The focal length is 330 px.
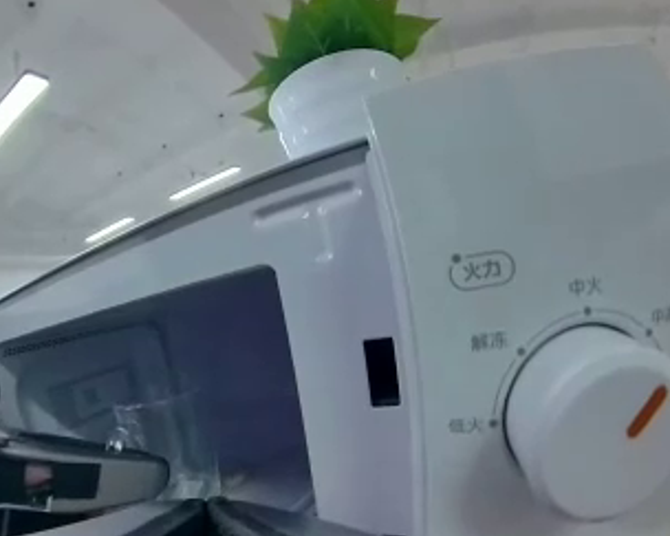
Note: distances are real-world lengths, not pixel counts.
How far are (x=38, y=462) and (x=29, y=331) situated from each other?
4.27 inches

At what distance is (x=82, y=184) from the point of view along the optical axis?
4775 millimetres

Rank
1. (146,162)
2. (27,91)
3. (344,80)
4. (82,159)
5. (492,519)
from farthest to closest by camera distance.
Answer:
(146,162), (82,159), (27,91), (344,80), (492,519)

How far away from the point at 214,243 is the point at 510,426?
11.6 centimetres

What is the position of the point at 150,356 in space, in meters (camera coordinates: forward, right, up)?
(0.401, -0.249, -0.120)

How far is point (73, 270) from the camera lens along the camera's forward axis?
0.478ft

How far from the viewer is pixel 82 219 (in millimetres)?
5655

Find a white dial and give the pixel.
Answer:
[596, 417]

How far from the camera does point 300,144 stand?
242mm

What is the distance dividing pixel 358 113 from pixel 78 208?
24.172ft

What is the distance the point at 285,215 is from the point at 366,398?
72mm

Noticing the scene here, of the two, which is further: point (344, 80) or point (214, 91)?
point (214, 91)

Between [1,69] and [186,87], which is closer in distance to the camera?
[1,69]

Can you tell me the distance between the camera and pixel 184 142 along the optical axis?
5.060 metres

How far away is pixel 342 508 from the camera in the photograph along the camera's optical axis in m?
0.119

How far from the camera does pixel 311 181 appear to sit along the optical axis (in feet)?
0.399

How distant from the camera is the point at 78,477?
0.367ft

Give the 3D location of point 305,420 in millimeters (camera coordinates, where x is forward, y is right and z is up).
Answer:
(123, -9, -58)
